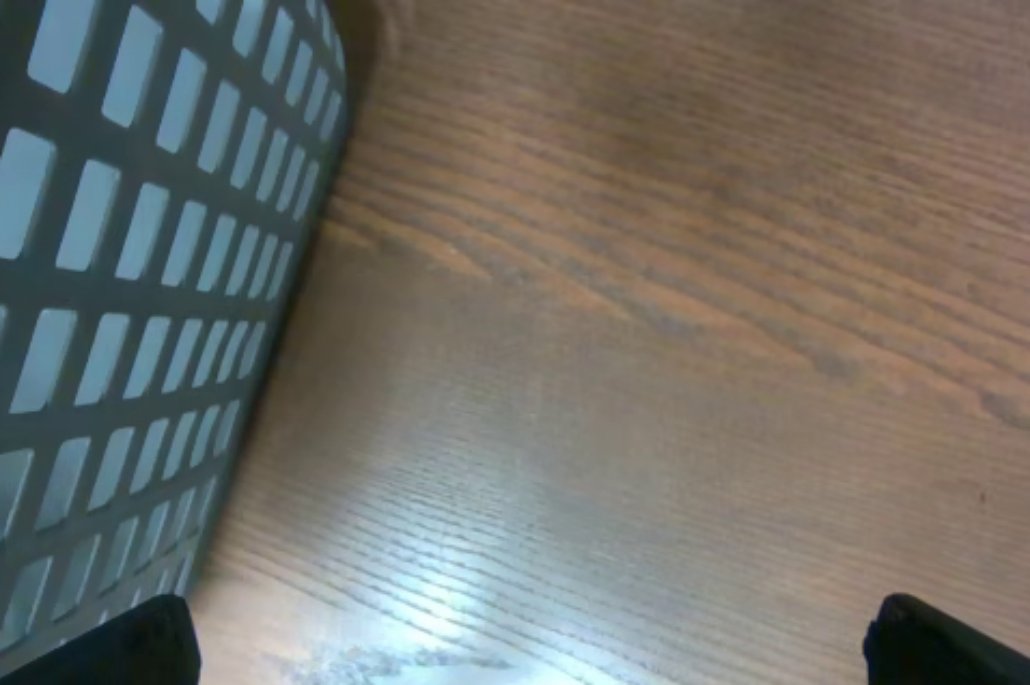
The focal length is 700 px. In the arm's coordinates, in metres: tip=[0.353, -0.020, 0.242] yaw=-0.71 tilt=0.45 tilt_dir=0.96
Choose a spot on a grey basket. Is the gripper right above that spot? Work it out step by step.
Grey basket: at (85, 143)
Where the gripper would land: (548, 454)
Error right in the image ≈ -0.104 m
Error up in the image ≈ 0.089 m
Image right, in the arm's axes = (cos(yaw), sin(yaw)) = (cos(-0.71), sin(-0.71)) = (0.758, -0.652)
Image up, in the arm's axes = (-sin(yaw), cos(yaw)) = (0.652, 0.758)
Move = error right × image right + error up × image up = -0.104 × (0.758, -0.652) + 0.089 × (0.652, 0.758) = (-0.021, 0.135) m
Goal = tip + move = (0.353, -0.020) + (-0.021, 0.135) = (0.332, 0.115) m
Length of the move = √((-0.021)² + 0.135²) = 0.137 m
Lined up (within 0.02 m)? 0.137 ≥ 0.02, so no
